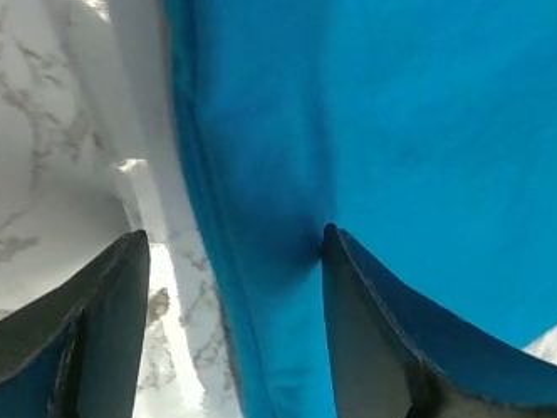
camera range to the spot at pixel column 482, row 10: 16.4 centimeters
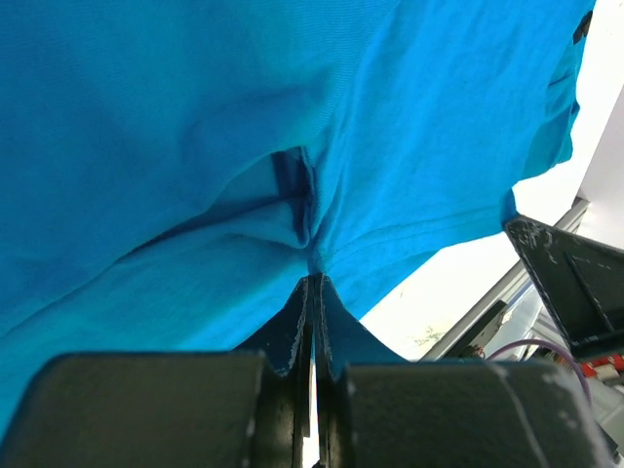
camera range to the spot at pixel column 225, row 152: 10.4 centimeters
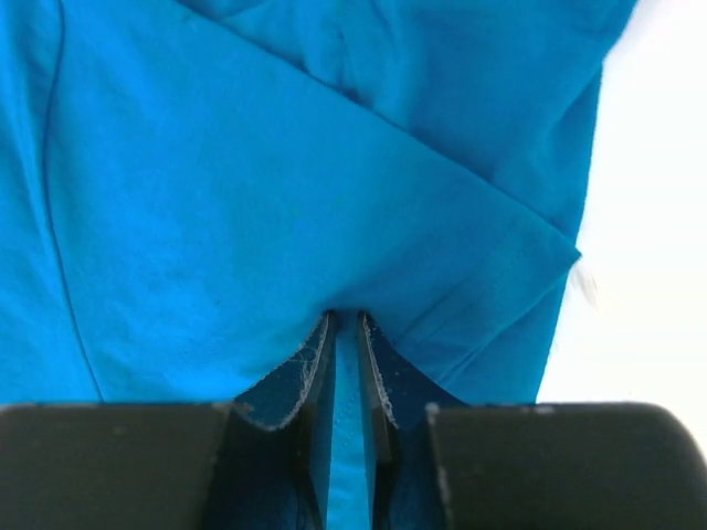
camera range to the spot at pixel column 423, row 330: 14.5 centimeters
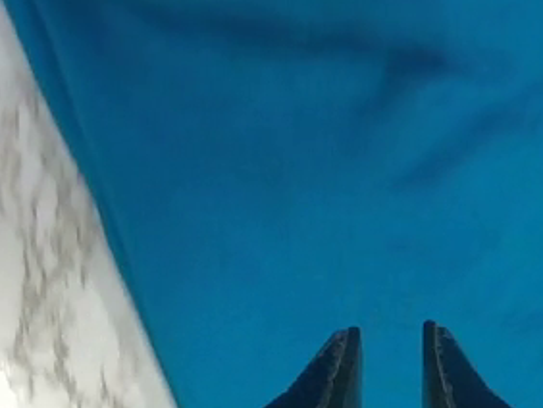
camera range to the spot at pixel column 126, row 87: 17.6 centimeters
